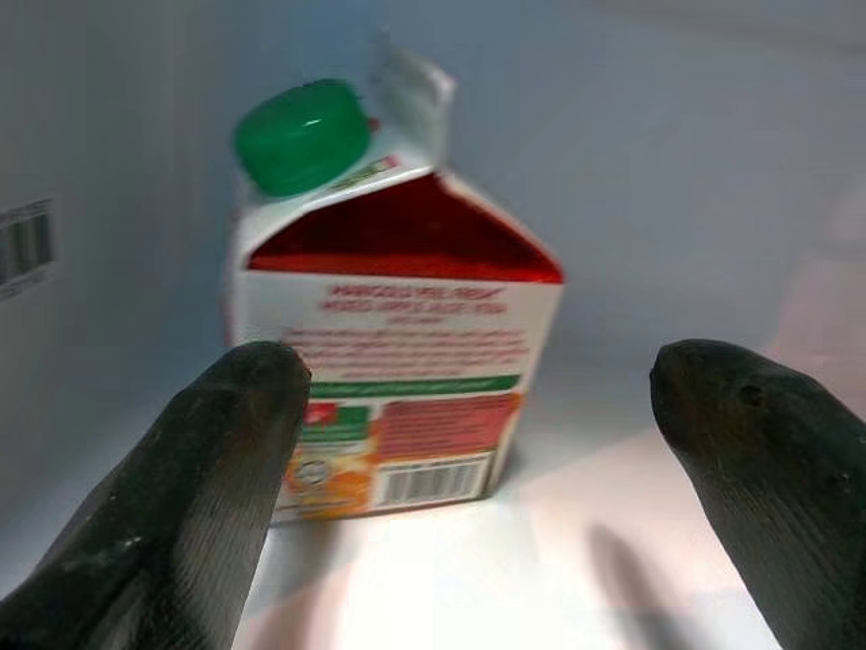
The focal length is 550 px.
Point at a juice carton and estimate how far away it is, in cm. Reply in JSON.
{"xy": [394, 325], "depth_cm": 10.9}
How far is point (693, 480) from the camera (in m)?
0.091
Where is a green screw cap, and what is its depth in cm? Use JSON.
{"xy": [302, 132], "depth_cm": 10.5}
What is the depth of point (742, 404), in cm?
7.5
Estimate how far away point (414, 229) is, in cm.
10.3
